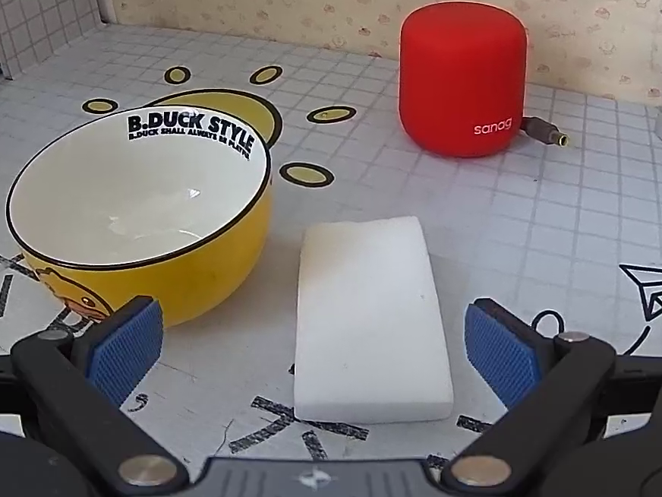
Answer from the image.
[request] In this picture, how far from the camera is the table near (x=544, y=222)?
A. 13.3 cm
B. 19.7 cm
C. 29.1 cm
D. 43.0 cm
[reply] C
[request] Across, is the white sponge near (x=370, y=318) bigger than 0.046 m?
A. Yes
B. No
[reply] A
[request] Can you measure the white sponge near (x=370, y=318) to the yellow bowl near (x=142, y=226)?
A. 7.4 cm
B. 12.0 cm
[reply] B
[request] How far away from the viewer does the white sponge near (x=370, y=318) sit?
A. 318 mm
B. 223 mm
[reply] B
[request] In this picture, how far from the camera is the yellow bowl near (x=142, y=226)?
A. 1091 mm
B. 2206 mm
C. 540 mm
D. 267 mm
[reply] D
